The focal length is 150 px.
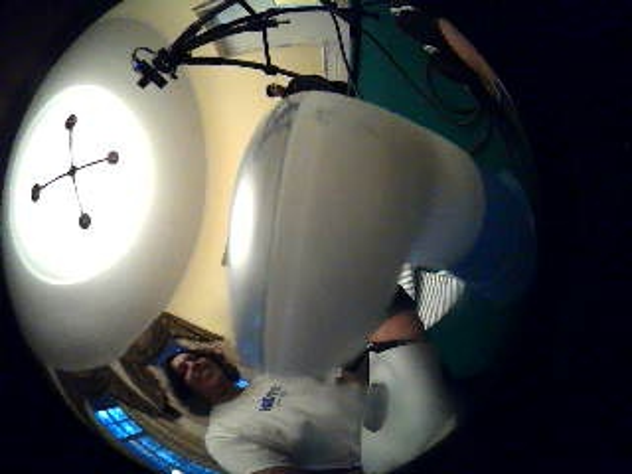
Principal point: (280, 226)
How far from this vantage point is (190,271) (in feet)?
10.310

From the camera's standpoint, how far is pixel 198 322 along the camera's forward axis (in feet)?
7.768

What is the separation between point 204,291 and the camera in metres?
2.834

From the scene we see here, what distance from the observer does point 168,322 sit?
7.059 ft

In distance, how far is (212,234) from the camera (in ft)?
12.467

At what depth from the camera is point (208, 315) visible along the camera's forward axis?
98.31 inches
